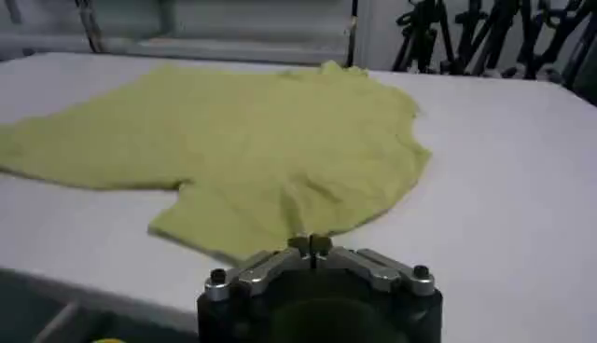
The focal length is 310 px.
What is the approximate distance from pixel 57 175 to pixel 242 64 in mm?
466

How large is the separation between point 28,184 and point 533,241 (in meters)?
0.463

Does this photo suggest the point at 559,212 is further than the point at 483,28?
No

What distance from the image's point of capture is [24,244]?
0.784 ft

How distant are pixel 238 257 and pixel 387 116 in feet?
1.016

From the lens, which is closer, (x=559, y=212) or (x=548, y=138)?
(x=559, y=212)

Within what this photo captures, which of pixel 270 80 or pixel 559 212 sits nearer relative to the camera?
pixel 559 212

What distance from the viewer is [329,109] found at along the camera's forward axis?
46.6cm

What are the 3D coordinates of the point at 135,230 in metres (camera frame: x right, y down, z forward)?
(-0.138, 0.044, 0.254)

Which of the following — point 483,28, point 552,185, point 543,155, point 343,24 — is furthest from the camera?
point 343,24

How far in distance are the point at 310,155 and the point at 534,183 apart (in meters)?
0.230

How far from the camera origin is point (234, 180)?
309mm

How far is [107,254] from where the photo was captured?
0.766 feet

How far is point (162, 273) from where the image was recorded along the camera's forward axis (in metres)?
0.219

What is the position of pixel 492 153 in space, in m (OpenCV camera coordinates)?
(0.222, -0.028, 0.358)

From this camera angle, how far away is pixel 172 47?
1185mm

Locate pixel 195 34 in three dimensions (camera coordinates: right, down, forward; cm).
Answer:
(-47.6, -63.4, 136.7)

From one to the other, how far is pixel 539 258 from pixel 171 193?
1.028 ft

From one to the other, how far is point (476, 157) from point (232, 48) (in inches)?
40.92

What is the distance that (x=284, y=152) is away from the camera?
13.99 inches

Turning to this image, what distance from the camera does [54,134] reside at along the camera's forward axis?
398 millimetres

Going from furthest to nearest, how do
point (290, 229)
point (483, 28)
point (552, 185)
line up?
point (483, 28)
point (552, 185)
point (290, 229)

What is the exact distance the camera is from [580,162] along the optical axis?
1.114 ft
